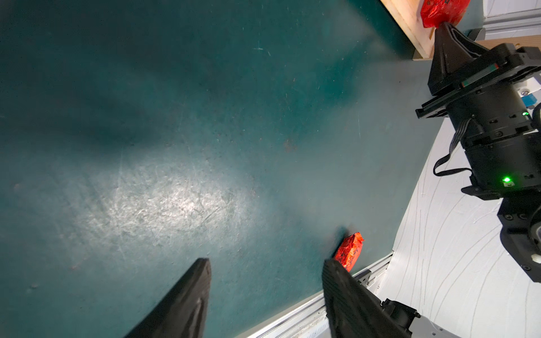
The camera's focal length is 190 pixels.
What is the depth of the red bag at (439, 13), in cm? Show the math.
True size ≈ 5.6 cm
Endpoints: (420, 13), (463, 13)
Size in the image = 463 - 420 = 43 px
Distance = focal length · true size / size in the image = 190 · 5.6 / 43 = 24.7 cm
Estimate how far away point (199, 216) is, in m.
0.170
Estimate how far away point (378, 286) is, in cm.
70.1
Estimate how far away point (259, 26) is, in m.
0.153
